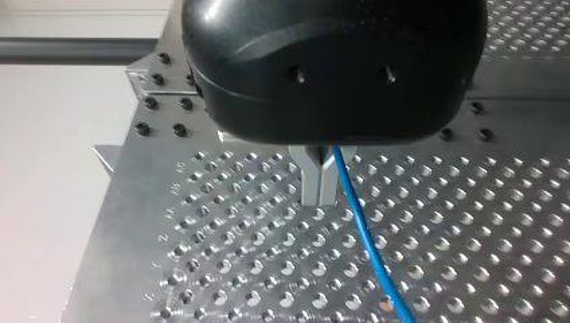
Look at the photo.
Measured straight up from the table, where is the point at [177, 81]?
0 millimeters.
